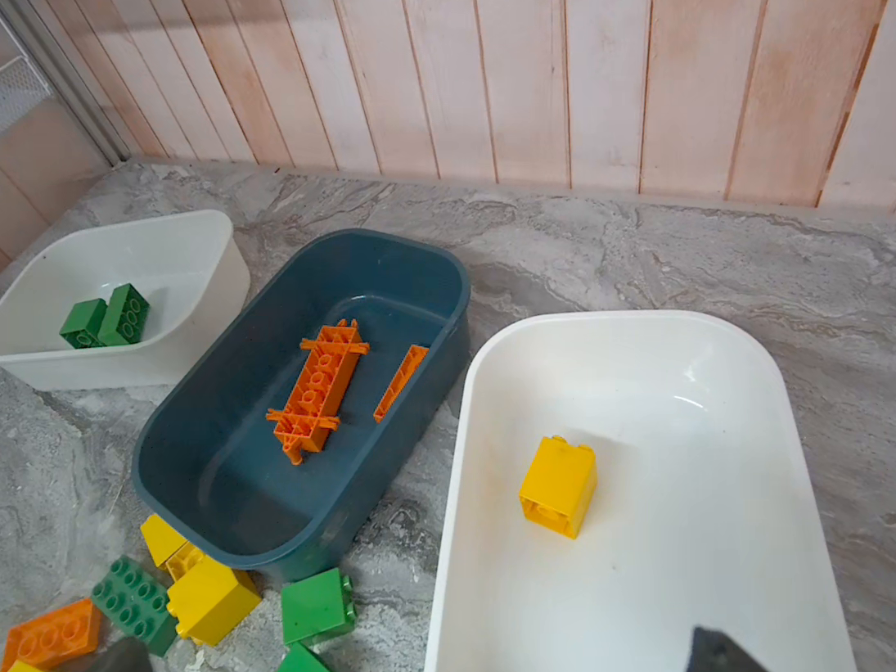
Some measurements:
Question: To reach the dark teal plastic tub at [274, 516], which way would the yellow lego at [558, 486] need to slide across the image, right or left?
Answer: left

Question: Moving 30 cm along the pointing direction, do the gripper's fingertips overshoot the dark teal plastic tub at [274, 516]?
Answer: yes

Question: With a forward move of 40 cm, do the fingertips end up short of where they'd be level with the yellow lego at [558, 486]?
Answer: no

